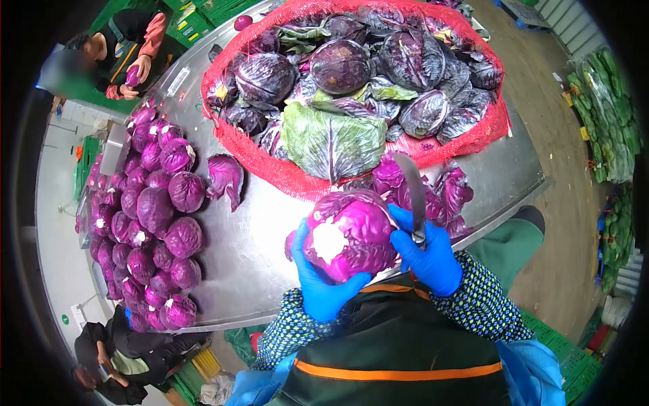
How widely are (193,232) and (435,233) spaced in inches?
22.31

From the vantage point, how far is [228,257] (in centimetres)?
53.4

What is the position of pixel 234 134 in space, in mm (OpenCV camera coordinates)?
(-213, -144, 396)

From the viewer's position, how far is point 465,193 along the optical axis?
423 millimetres

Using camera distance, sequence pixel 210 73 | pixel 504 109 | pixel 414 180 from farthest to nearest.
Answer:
1. pixel 504 109
2. pixel 210 73
3. pixel 414 180

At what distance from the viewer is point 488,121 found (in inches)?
12.79

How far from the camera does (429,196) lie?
1.416 feet

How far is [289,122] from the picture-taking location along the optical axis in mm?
361

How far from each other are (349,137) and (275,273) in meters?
0.379

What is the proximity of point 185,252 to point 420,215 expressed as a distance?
0.576 m

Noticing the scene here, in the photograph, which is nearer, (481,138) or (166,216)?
(481,138)

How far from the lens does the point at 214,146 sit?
0.549 m

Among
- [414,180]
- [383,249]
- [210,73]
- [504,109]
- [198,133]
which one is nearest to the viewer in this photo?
[414,180]

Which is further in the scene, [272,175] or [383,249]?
[272,175]

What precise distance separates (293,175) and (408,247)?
28.9 cm

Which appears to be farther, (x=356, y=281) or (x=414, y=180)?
(x=356, y=281)

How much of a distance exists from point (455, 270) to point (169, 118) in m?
1.008

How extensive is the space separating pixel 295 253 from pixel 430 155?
31.8cm

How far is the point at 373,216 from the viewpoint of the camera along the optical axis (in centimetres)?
22.5

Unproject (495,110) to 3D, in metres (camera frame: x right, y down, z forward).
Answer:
(0.380, -0.211, 0.338)

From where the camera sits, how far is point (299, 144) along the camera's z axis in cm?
37.2

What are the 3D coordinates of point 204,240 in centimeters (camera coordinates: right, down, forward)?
(-40.0, 12.5, 55.2)

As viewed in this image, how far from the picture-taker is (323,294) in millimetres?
245
